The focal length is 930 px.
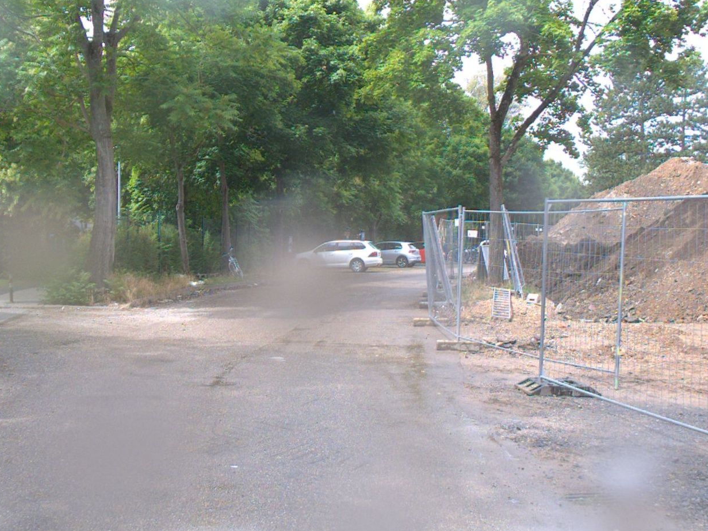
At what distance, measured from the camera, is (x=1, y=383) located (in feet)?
32.2

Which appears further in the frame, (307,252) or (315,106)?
(307,252)

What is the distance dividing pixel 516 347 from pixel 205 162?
2173 centimetres

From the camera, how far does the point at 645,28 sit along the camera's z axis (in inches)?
714

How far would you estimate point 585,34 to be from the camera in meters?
20.4

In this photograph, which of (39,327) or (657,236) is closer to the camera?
(39,327)

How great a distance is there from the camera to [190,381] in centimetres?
1032

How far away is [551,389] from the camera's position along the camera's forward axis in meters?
10.0

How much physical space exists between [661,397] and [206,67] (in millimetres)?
16772

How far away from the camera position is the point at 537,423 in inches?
338

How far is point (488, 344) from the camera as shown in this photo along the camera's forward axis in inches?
549

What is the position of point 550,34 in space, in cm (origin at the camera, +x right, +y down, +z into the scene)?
(392, -441, 1884)

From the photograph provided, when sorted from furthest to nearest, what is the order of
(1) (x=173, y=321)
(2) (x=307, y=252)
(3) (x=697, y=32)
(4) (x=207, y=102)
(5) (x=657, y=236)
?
1. (2) (x=307, y=252)
2. (5) (x=657, y=236)
3. (4) (x=207, y=102)
4. (3) (x=697, y=32)
5. (1) (x=173, y=321)

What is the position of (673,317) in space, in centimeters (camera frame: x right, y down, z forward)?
(588, 91, 1760)

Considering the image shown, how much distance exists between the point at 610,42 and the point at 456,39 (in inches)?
163

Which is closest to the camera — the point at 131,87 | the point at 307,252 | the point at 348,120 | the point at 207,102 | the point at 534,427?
the point at 534,427

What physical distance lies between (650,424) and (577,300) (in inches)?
503

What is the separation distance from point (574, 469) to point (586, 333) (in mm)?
8960

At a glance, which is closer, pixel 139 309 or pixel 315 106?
pixel 139 309

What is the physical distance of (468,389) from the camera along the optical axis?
10.2m

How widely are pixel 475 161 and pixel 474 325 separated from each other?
54836mm

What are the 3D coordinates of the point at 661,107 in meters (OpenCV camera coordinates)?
(25.18, -12.42, 78.15)

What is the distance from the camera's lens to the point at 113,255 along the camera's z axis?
20496 millimetres
